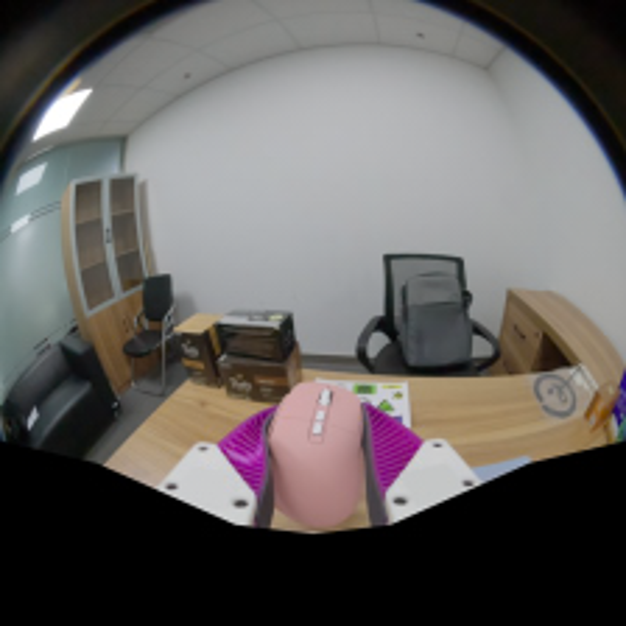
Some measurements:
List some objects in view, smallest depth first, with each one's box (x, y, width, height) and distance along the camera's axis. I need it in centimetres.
black box: [218, 310, 78, 53], 43.1 cm
brown cardboard box: [218, 344, 84, 58], 45.5 cm
brown cardboard box: [176, 313, 45, 73], 46.9 cm
gray backpack: [397, 274, 75, 95], 95.6 cm
black office chair: [358, 254, 142, 123], 97.0 cm
black chair: [123, 274, 53, 120], 202.7 cm

